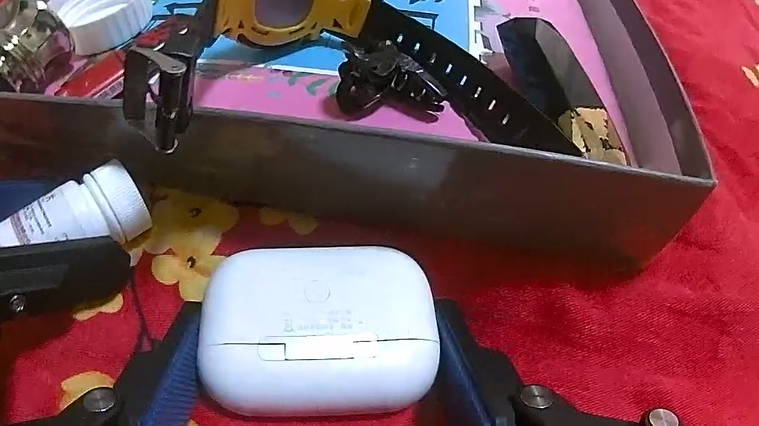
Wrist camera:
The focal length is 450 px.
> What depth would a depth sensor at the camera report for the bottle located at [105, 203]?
Somewhere near 0.120 metres.
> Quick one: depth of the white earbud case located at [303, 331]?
Depth: 0.096 metres.
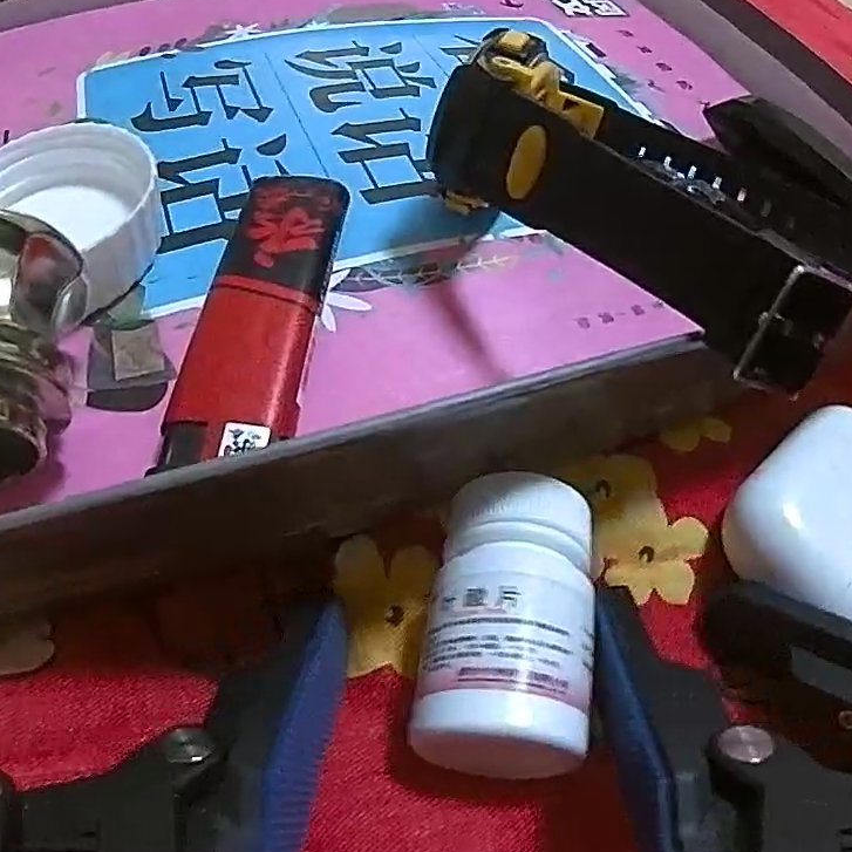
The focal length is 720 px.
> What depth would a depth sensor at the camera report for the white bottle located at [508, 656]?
Somewhere near 0.095 metres.
